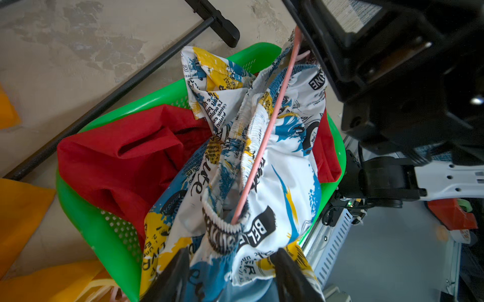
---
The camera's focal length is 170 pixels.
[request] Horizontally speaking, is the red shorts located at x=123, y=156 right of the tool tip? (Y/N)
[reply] N
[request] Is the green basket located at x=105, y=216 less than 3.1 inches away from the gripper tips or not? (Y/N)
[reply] N
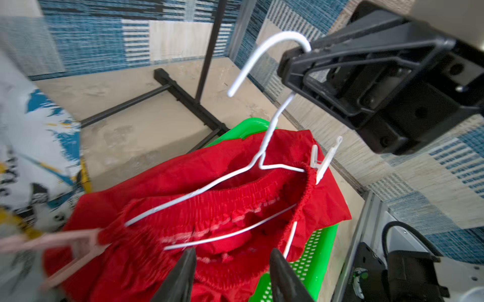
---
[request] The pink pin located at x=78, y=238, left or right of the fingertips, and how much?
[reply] left: 5.5 inches
